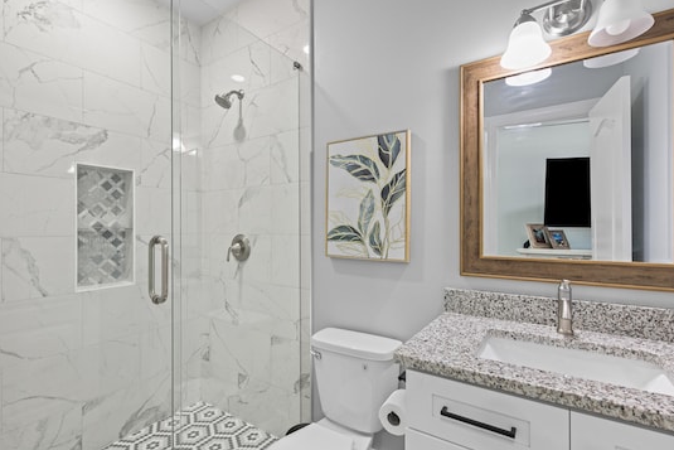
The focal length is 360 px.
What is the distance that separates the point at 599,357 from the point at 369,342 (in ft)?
2.63

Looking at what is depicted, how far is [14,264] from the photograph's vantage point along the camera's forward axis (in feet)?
4.49

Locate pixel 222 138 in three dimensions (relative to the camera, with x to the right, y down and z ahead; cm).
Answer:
(-55, -42, 172)

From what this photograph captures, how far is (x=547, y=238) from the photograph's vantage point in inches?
49.6

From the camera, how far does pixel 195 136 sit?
1637 mm

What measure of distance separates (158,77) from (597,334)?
2.02m

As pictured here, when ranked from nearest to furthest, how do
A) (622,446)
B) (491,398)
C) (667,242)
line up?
(622,446), (491,398), (667,242)

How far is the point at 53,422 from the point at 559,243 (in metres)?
2.11

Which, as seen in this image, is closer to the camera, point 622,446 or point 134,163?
point 622,446

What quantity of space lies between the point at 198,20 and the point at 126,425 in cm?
195

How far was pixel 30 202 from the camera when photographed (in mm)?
1391

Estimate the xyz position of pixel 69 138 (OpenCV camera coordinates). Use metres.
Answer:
(-1.10, -0.36, 1.49)

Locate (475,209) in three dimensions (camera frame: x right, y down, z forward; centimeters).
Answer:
(54, -6, 138)

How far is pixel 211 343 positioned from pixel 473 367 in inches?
52.9

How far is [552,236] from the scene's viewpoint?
1252 mm

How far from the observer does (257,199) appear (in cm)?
182

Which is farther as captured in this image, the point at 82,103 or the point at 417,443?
the point at 82,103

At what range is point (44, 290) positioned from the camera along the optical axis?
4.74ft

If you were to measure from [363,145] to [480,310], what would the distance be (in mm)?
872

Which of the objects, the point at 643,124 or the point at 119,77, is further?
the point at 119,77

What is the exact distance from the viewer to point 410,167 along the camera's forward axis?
1.54 metres

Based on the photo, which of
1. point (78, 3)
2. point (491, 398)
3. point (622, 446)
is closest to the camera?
point (622, 446)

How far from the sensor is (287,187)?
6.22 ft
